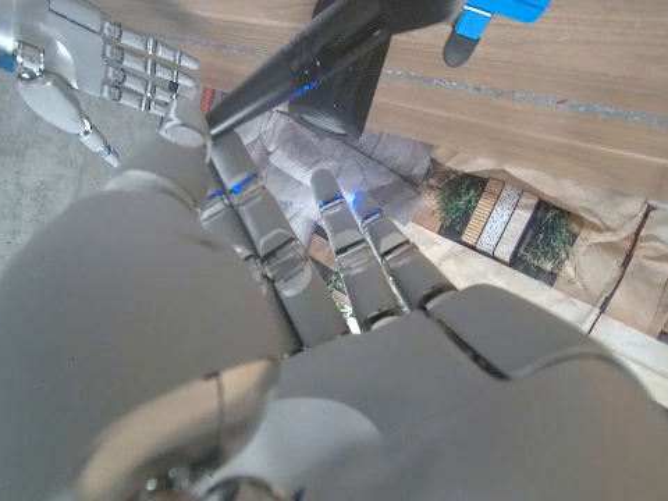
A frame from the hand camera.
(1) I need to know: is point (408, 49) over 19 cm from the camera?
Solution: yes
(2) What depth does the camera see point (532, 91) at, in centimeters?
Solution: ~32.7 cm
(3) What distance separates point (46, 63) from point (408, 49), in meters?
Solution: ~0.382 m
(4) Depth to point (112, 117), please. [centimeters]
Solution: ~84.0 cm
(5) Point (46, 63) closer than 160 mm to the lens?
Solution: no
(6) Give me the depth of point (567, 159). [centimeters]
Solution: ~46.4 cm
